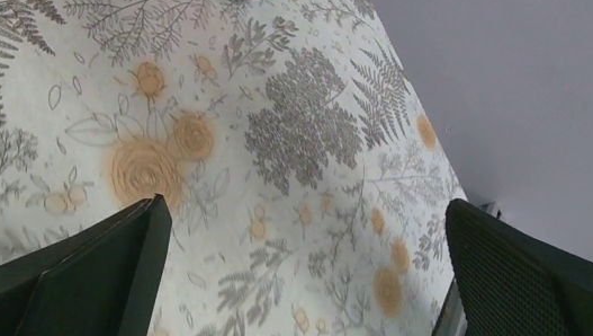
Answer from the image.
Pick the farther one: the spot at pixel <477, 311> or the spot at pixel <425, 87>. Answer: The spot at pixel <425, 87>
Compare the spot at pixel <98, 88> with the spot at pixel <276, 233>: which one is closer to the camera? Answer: The spot at pixel <98, 88>
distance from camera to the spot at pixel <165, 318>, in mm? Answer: Around 232 millimeters
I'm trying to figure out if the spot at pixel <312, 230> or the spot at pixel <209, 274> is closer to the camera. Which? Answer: The spot at pixel <209, 274>
